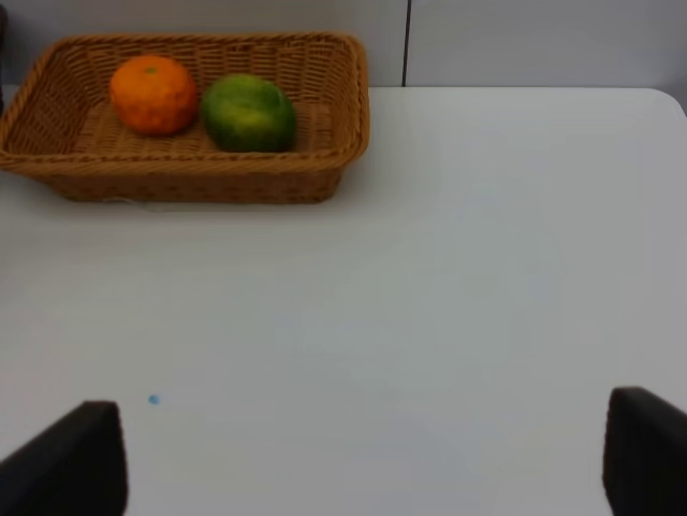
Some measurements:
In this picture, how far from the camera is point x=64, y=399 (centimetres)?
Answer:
42.6 centimetres
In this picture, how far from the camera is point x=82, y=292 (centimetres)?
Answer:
48.6 centimetres
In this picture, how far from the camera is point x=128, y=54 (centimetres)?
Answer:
60.0 centimetres
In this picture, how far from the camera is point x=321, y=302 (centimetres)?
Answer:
47.5 centimetres
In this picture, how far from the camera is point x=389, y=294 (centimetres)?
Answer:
47.9 centimetres
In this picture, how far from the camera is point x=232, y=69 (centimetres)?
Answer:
61.2 centimetres
